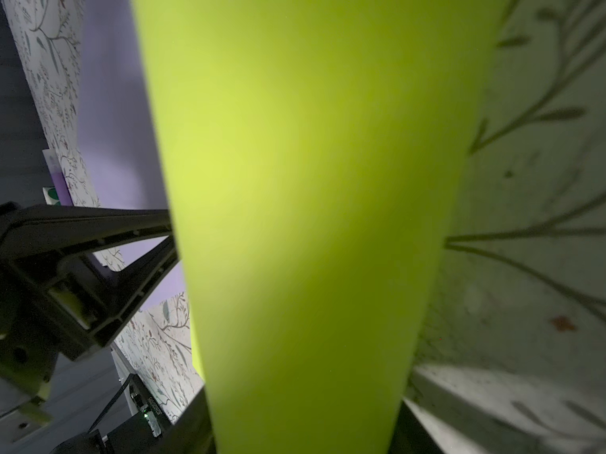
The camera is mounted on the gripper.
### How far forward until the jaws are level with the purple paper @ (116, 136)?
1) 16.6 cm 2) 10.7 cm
1

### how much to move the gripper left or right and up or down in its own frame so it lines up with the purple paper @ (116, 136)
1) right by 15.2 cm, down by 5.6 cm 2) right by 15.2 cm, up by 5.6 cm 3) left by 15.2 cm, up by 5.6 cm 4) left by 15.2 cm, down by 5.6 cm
3

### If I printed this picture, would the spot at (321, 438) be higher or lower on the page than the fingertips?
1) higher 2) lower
2

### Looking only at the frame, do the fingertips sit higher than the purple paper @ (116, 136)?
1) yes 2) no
2

